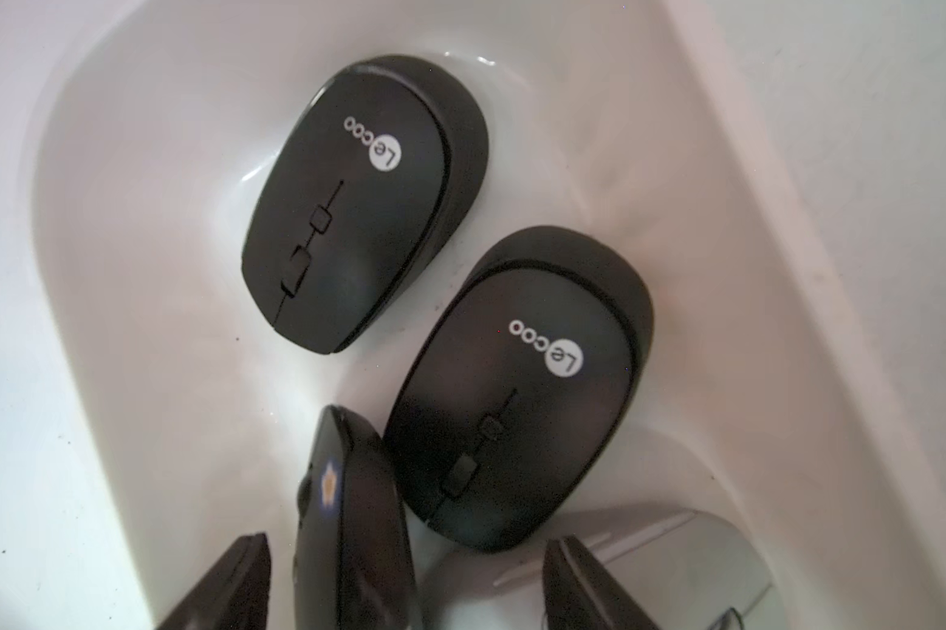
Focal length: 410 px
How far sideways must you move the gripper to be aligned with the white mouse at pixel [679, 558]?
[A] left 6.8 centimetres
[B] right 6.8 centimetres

[B]

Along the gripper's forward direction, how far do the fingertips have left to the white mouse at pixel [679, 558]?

0.8 centimetres

